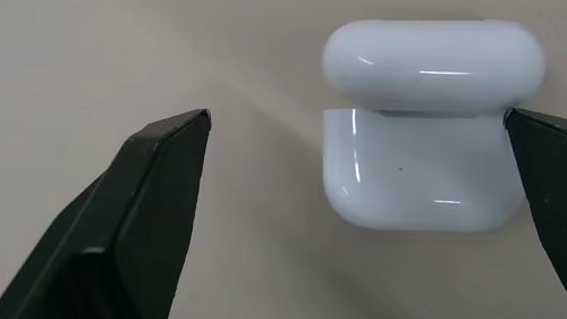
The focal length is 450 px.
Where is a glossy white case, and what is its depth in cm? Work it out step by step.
Pixel: (420, 158)
Edges: (433, 22), (433, 229)
Span in the image = 229 - 22 = 207 px
True span ≈ 4.6 cm
Distance from the camera = focal length × true span / span in the image = 450 × 4.6 / 207 = 10.0 cm
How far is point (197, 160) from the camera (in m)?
0.09
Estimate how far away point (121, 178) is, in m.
0.07
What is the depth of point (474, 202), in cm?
9.9
